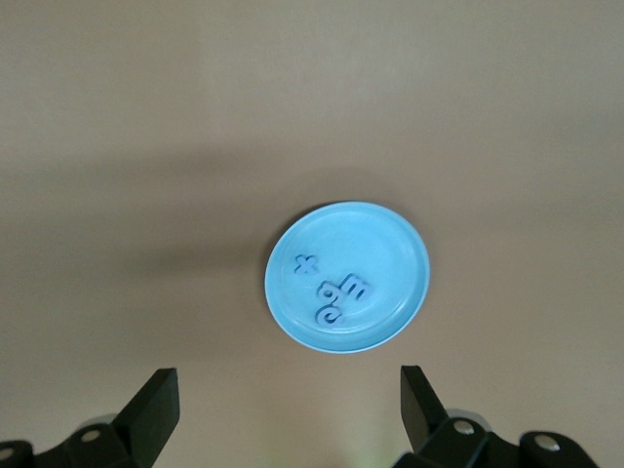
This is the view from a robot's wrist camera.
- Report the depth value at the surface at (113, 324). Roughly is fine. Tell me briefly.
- The depth is 46 cm.
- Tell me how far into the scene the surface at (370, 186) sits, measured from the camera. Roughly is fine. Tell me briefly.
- Around 44 cm.
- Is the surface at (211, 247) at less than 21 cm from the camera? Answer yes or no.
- no
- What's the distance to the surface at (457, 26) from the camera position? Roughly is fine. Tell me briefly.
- Roughly 39 cm from the viewpoint.
